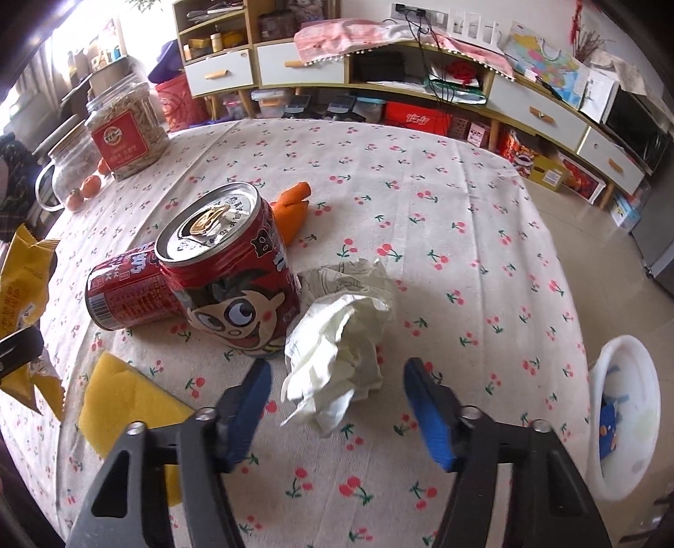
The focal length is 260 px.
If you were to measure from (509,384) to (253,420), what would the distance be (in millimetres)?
143

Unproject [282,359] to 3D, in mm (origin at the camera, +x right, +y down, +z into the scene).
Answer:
(-31, 35, 140)

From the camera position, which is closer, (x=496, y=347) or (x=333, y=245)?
(x=496, y=347)

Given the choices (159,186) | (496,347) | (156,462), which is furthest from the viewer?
(159,186)

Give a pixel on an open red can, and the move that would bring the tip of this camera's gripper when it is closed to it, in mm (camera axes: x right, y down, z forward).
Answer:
(236, 274), offset (-38, -44, -42)

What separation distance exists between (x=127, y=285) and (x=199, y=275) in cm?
8.4

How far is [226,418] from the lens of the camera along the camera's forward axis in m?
0.07

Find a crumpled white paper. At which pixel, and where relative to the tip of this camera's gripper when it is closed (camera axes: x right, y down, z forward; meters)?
[337, 337], offset (-0.001, -0.025, -0.060)

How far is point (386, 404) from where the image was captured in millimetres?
127

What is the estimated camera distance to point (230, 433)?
0.07 metres

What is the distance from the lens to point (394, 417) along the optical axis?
0.12m

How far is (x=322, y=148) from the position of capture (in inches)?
9.69

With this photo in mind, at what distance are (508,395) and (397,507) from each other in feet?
0.30

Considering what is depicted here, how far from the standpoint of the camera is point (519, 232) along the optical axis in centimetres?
19.4

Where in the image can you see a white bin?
(628, 413)

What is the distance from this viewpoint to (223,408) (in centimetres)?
7.5

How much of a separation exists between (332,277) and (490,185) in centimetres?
22.0

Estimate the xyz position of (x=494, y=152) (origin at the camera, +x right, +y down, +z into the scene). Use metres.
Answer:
(0.678, -0.628, 0.855)

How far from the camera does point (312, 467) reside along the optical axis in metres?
0.11

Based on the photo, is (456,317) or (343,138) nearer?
(456,317)

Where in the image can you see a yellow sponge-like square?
(122, 396)
